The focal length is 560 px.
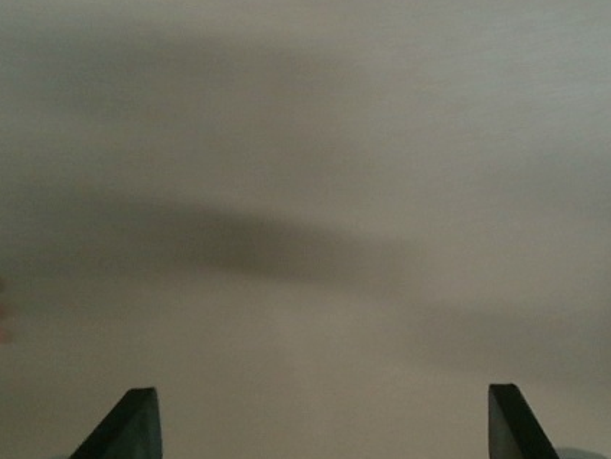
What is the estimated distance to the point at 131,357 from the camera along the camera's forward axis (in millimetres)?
296

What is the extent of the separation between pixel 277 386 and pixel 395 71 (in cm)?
16.9

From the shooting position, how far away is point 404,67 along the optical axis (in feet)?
0.807

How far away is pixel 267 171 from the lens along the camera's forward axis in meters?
0.264

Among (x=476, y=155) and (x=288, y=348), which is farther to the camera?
(x=288, y=348)

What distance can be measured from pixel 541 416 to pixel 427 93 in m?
0.183

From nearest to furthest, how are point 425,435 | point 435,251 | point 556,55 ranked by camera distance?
point 556,55 → point 435,251 → point 425,435

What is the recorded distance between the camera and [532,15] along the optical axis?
23.6 cm

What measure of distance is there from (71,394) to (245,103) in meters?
0.176

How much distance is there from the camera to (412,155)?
25.8cm

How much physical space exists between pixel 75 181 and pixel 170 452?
0.151m

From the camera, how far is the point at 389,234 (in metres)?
0.270

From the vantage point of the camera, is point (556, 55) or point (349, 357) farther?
point (349, 357)

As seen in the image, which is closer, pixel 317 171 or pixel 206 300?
pixel 317 171

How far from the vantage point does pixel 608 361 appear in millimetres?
283

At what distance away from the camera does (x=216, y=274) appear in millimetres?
281

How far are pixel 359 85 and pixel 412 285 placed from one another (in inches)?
3.98

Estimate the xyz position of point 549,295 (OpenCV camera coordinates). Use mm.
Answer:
(124, 33, 274)

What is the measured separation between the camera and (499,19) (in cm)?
23.8

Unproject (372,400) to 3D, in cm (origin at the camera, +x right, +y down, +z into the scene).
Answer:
(3.6, 8.9, 29.7)

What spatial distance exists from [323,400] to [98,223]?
0.144 metres

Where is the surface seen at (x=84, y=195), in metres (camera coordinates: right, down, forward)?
(-0.103, -0.016, 0.272)

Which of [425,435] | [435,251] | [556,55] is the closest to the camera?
[556,55]
